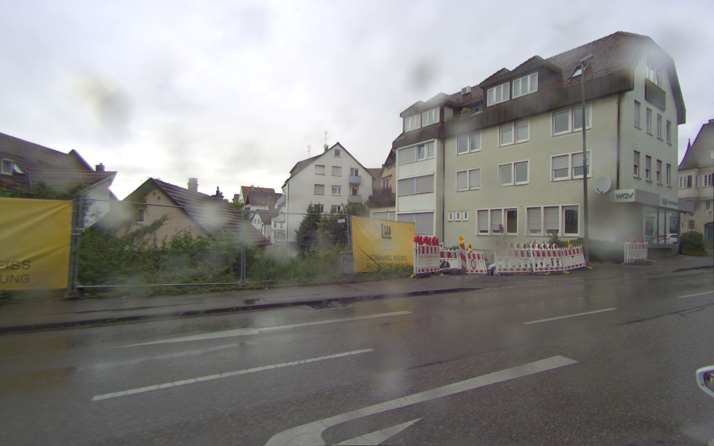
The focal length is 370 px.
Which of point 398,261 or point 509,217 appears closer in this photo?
point 398,261

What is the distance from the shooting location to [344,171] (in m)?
53.7

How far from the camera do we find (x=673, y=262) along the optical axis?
18488 mm

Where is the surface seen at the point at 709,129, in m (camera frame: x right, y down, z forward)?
(45.30, -11.96, 47.42)

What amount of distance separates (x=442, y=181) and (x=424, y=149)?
3.22 meters

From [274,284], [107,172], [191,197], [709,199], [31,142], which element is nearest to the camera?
[274,284]

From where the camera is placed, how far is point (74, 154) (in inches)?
1414

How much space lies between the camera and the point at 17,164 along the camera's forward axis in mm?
26753

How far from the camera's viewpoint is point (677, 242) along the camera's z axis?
27879 millimetres

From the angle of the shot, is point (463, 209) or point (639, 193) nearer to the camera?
point (639, 193)

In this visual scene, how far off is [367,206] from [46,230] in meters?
37.5

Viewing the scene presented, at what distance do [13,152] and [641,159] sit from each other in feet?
132

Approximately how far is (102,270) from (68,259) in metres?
1.19

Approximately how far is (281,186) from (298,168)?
13.2 meters

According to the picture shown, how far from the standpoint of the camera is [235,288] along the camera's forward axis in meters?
9.15

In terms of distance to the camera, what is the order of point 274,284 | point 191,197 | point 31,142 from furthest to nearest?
point 31,142 → point 191,197 → point 274,284

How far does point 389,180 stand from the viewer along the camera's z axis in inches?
1978

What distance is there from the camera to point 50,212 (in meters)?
7.51

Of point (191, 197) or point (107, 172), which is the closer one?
point (191, 197)

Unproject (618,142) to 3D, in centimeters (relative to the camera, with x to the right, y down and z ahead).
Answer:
(1412, -438, 1998)

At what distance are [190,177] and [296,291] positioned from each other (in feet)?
53.2

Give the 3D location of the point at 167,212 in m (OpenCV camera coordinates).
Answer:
(-8.51, -0.58, 16.22)

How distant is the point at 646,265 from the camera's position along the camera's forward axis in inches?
670
